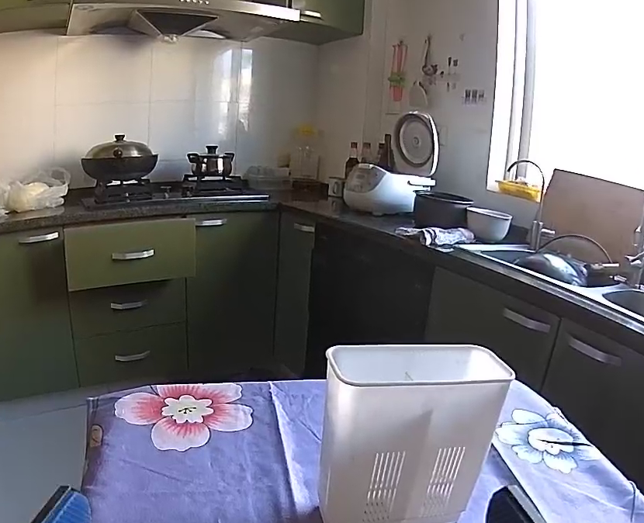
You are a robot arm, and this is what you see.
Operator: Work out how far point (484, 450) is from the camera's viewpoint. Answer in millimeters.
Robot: 355 mm.
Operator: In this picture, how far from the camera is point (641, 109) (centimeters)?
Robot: 128.0 cm.
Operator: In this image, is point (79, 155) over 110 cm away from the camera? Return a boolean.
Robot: True
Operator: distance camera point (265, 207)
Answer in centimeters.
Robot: 191.4 cm.
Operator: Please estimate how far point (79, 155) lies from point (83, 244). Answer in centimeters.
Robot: 71.0 cm.
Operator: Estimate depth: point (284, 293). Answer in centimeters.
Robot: 198.5 cm.
